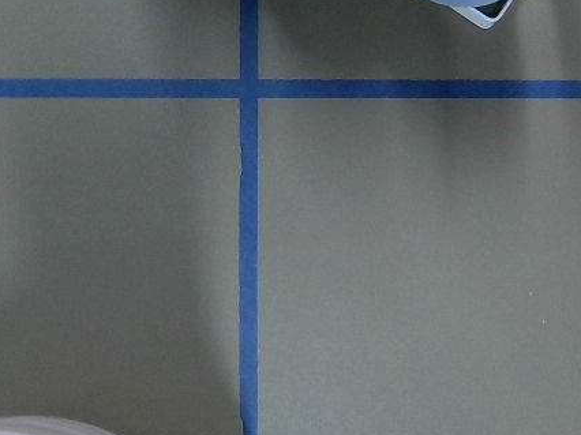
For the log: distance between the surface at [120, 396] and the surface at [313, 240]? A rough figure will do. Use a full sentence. The straight-line distance between the surface at [120, 396] and the surface at [313, 240] is 14 cm.
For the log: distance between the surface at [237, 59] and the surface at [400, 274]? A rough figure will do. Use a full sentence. The straight-line distance between the surface at [237, 59] and the surface at [400, 274] is 15 cm.
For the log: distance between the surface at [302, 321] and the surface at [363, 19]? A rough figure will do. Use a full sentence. The straight-line distance between the surface at [302, 321] and the surface at [363, 19] is 17 cm.
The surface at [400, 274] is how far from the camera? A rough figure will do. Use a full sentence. Seen from the camera, the surface at [400, 274] lies at a depth of 34 cm.
